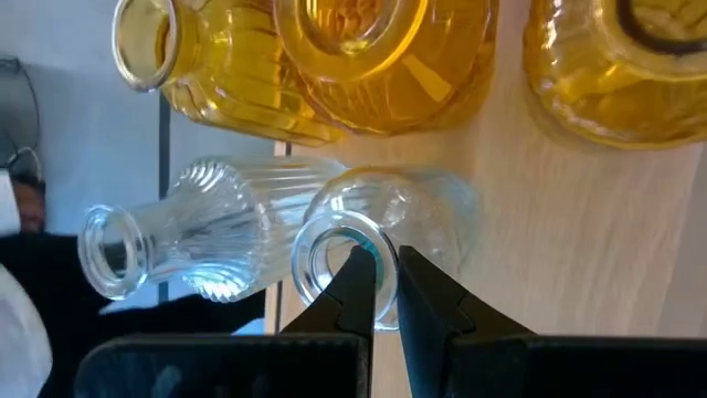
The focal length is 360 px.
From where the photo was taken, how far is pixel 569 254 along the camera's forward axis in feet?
0.54

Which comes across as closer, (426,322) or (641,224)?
(426,322)

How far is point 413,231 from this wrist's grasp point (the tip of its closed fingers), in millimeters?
16

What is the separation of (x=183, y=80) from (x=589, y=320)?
0.20 m

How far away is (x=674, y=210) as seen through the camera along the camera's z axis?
145mm

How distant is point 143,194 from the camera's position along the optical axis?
169.5cm

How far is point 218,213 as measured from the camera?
131 millimetres

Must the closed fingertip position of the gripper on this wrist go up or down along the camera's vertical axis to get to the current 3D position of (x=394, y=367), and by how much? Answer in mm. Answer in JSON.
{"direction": "down", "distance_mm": 78}

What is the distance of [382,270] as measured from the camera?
0.10 meters

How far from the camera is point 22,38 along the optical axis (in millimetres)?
2009

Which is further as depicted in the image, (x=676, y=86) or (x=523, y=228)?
(x=523, y=228)

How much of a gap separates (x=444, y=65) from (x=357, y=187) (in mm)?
45

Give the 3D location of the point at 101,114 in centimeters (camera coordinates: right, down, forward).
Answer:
(-127.5, -43.9, 177.2)

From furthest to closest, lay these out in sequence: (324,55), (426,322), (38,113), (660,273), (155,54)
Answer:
(38,113) > (660,273) > (155,54) > (324,55) > (426,322)

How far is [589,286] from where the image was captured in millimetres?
161

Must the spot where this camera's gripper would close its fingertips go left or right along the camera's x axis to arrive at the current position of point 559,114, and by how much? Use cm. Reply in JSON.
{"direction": "right", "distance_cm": 4.9}

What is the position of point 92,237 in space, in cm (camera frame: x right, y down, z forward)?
(-8.4, 1.1, 11.3)

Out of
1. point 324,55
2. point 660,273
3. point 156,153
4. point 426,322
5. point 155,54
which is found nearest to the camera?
point 426,322

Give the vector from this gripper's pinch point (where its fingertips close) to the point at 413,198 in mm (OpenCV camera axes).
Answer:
(9, -20, 9)

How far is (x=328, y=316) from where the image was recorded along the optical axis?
0.06 m

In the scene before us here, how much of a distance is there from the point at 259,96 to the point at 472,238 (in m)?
0.12

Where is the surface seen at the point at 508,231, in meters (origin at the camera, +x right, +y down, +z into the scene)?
(0.074, 0.014, 0.174)

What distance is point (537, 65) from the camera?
99mm

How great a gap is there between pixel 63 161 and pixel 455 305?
2528 mm

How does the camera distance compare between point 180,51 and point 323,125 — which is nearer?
point 180,51

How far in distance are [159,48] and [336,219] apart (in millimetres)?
84

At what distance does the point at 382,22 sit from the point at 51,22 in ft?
8.44
